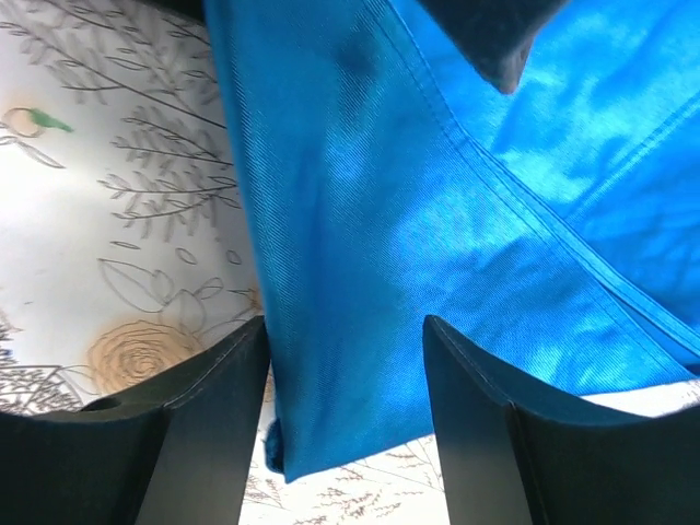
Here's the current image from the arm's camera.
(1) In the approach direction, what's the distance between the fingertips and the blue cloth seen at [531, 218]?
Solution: 1.6 in
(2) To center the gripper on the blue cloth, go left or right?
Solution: right
